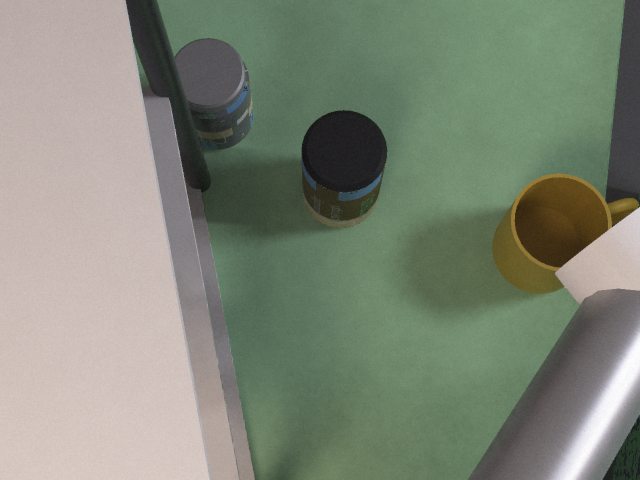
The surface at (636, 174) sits 1.795 meters from the camera.
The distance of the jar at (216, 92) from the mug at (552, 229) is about 0.313 meters.
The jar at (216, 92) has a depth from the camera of 0.894 meters.
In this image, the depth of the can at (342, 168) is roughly 0.864 meters.
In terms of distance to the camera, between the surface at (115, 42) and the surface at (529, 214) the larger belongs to the surface at (529, 214).
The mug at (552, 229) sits 0.976 meters from the camera.
